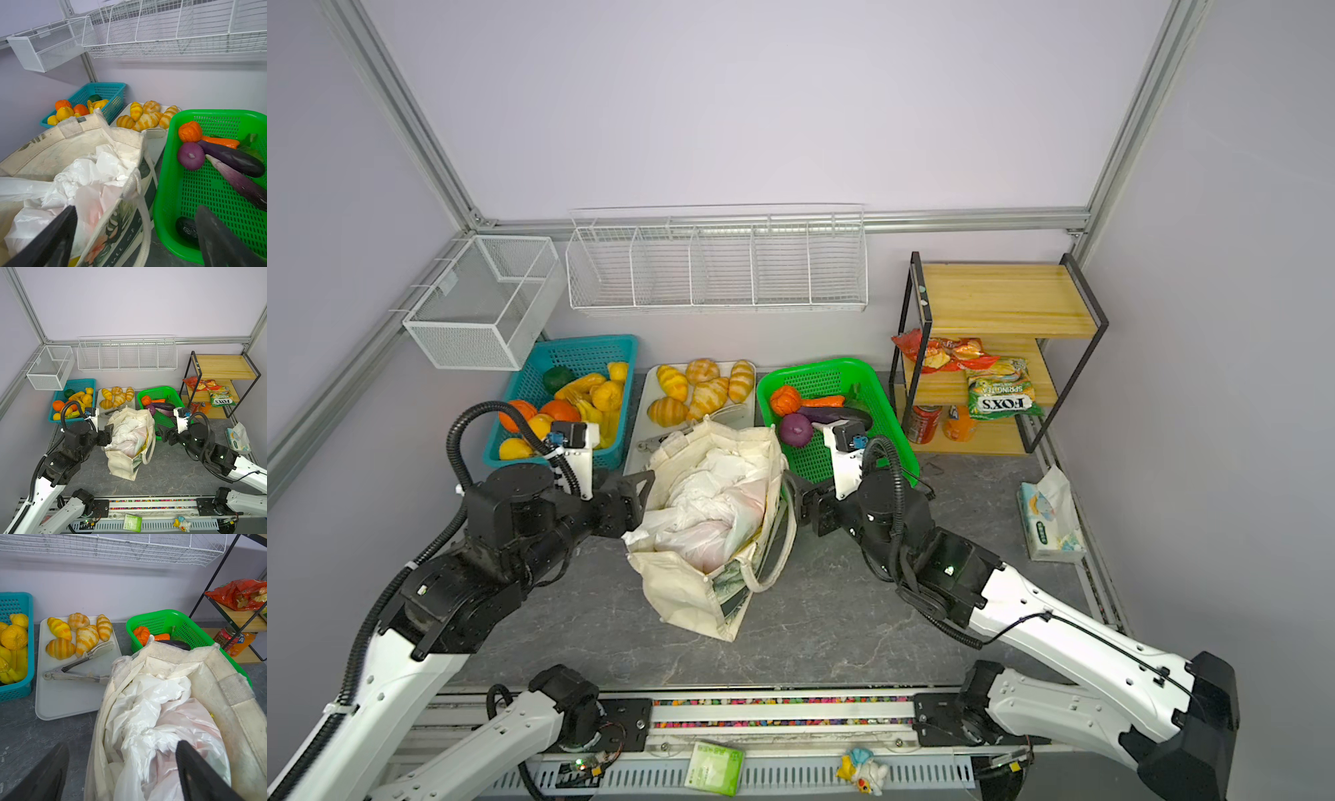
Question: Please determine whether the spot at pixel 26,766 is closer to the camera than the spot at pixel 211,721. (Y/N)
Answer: N.

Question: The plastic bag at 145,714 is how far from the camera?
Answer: Relative to the camera, the plastic bag at 145,714 sits at a depth of 243 mm.

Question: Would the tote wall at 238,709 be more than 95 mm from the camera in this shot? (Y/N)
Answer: Y.

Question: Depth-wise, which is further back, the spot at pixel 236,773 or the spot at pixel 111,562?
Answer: Of the spot at pixel 236,773 and the spot at pixel 111,562, the more distant from the viewpoint is the spot at pixel 111,562.

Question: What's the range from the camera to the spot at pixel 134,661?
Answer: The distance from the camera to the spot at pixel 134,661 is 215 mm.

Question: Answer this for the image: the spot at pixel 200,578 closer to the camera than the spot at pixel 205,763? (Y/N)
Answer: N.

